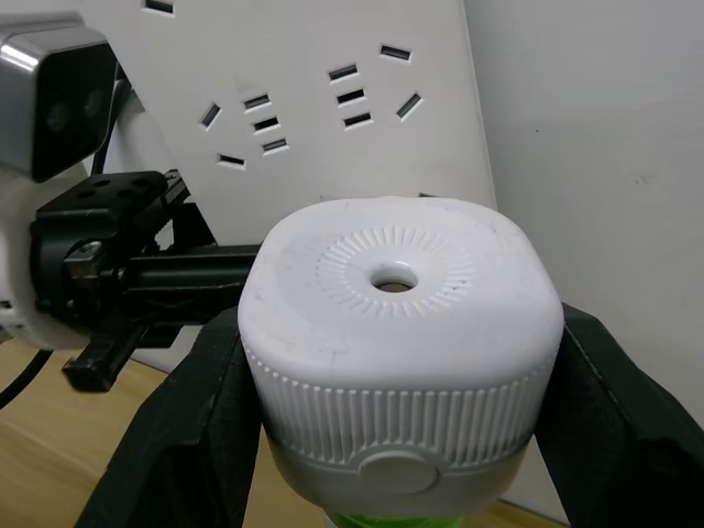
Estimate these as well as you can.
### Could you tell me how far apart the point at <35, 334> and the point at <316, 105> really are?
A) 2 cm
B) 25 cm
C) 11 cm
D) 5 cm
C

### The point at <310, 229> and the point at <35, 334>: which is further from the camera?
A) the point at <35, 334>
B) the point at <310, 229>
A

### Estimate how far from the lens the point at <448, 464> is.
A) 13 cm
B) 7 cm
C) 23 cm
B

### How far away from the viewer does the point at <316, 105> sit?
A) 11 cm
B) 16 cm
A

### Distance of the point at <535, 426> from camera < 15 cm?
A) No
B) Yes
B

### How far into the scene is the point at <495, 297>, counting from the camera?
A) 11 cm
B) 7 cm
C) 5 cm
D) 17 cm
B

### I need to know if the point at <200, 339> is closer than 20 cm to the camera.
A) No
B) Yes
B

